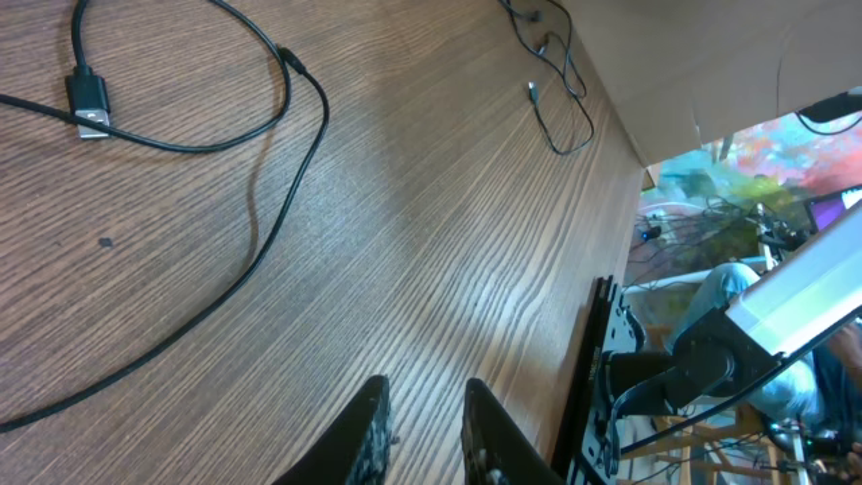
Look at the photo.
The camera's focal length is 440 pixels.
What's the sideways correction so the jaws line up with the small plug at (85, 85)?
6.3 inches left
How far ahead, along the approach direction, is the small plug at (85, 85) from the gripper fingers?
5.6 inches
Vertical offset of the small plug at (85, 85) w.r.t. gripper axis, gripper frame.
2.0 inches up
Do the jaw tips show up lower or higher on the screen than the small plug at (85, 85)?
lower
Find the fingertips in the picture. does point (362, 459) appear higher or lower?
lower
